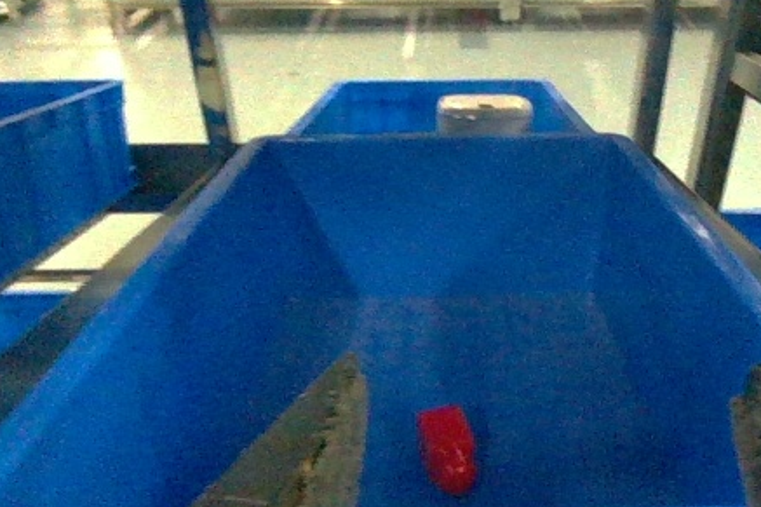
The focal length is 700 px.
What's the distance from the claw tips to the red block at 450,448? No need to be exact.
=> 382 mm.
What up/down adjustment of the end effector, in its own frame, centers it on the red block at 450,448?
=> 291 mm down.
